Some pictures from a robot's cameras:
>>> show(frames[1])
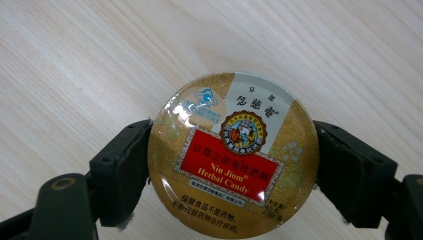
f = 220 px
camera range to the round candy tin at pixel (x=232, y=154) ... 7.6cm
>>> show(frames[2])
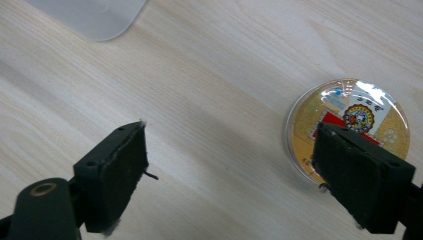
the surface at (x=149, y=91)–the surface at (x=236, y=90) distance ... 6.5cm
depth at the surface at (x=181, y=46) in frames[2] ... 16.2cm
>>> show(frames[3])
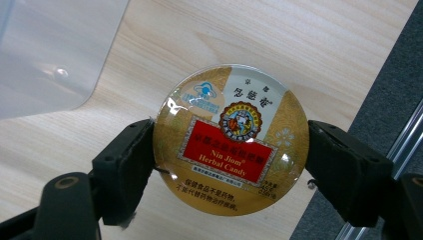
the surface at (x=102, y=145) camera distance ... 17.9cm
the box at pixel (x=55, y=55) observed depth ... 17.0cm
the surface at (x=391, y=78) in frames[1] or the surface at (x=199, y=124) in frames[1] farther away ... the surface at (x=391, y=78) in frames[1]
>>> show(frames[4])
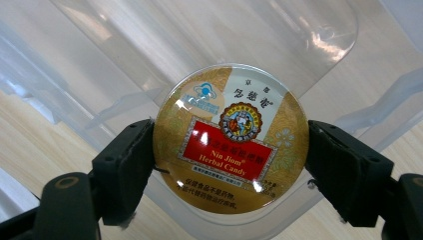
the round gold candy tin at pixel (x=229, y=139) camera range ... 8.8cm
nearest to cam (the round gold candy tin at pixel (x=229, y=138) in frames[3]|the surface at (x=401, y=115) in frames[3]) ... the round gold candy tin at pixel (x=229, y=138) in frames[3]
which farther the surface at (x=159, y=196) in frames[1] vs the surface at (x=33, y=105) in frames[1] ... the surface at (x=33, y=105) in frames[1]
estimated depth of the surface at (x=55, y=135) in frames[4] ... 20.2cm
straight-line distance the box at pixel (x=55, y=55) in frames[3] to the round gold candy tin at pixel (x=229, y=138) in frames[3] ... 16.5cm
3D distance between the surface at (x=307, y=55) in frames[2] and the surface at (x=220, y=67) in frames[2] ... 6.3cm
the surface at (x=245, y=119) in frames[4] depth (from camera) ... 8.7cm
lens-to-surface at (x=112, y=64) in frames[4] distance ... 18.8cm
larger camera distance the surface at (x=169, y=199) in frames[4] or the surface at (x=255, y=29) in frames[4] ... the surface at (x=169, y=199) in frames[4]
